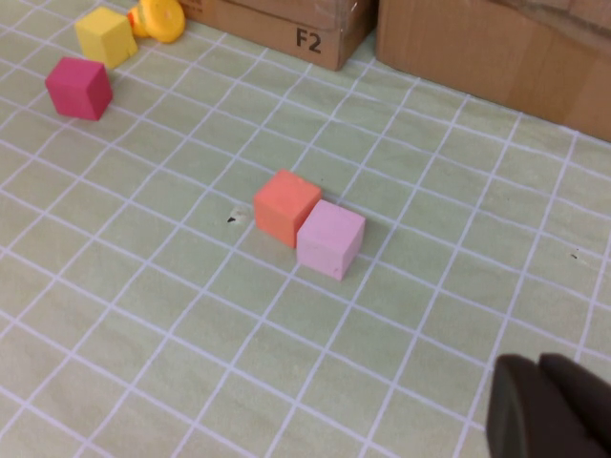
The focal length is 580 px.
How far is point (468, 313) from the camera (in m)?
0.393
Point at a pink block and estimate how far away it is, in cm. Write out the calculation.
Pixel: (329, 238)
Edges: (316, 269), (343, 208)
Span in pixels = sqrt((343 - 316)^2 + (269 - 208)^2) = 67 px
True span ≈ 4.7 cm
Depth = focal length * true span / span in pixels = 580 * 4.7 / 67 = 40.7 cm
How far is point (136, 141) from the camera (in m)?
0.490
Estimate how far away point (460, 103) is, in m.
0.517
